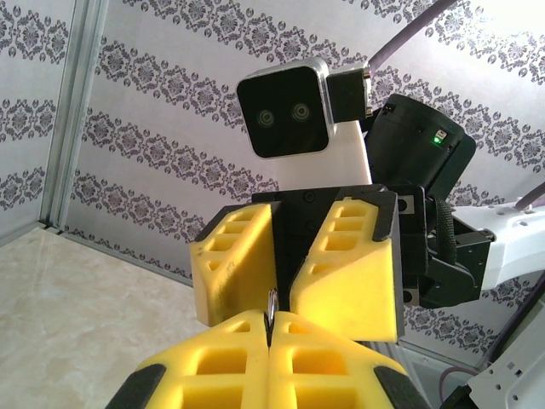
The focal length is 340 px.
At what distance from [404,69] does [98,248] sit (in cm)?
68.1

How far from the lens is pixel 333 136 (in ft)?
0.550

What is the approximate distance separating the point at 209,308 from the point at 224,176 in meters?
0.577

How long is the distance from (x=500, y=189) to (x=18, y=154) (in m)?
0.884

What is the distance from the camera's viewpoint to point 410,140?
21.4 centimetres

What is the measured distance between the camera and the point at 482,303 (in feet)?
2.341

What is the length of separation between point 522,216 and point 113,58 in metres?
0.669

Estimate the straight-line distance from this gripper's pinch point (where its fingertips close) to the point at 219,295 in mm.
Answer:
22

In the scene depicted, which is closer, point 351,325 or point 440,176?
point 351,325

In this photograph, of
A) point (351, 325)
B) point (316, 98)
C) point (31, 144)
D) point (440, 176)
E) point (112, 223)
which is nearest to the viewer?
point (351, 325)

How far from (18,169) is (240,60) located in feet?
1.451

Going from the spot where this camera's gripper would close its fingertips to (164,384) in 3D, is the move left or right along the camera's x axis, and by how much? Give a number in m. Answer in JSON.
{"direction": "left", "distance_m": 0.019}

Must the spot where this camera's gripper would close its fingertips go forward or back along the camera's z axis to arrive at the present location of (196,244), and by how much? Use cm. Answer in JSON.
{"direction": "forward", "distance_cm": 4.0}

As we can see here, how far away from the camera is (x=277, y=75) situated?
15.8 centimetres

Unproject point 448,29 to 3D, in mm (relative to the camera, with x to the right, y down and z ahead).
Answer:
(307, -300, 560)

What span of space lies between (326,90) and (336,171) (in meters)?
0.041

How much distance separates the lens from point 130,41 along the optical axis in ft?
1.992

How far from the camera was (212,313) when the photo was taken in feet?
0.350

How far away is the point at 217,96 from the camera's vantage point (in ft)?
2.051

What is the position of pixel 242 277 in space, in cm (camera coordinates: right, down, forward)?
(-0.9, 2.6, 12.4)

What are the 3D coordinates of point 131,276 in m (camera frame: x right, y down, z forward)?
(-0.249, 0.127, 0.614)

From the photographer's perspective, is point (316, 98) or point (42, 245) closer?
point (316, 98)

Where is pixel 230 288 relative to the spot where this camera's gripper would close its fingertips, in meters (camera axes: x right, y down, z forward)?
(-0.013, -0.007, 0.021)

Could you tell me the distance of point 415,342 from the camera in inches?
29.49

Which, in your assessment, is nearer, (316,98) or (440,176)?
(316,98)

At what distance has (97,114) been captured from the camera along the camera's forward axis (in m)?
0.653

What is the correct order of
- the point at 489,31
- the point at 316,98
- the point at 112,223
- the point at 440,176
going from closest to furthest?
the point at 316,98 < the point at 440,176 < the point at 489,31 < the point at 112,223
